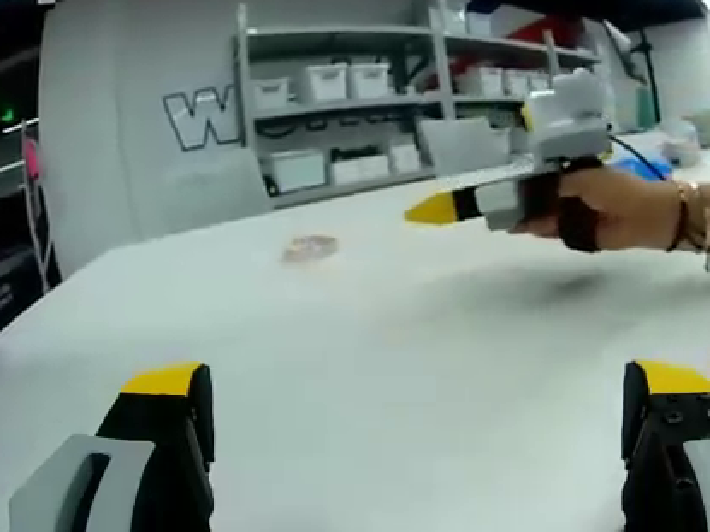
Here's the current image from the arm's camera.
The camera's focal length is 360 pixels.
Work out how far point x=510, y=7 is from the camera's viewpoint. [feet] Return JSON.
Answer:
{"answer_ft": 10.9}
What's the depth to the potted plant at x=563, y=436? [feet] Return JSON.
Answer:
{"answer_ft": null}
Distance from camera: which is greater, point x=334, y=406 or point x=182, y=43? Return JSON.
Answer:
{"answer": "point x=182, y=43"}
